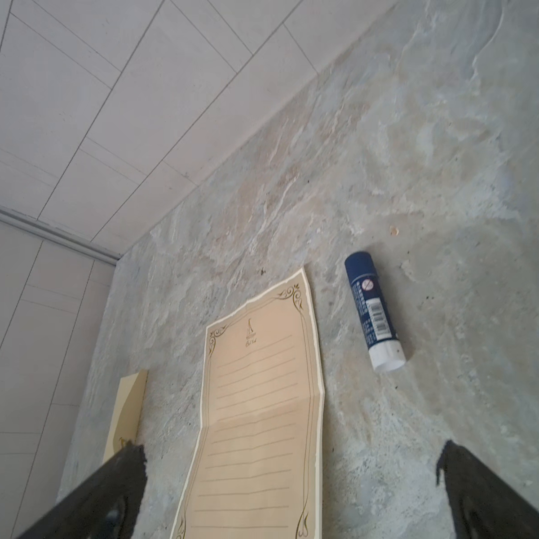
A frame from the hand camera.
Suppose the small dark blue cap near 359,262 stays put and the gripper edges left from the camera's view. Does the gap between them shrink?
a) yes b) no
b
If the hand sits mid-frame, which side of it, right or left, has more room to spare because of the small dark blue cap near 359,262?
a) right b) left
b
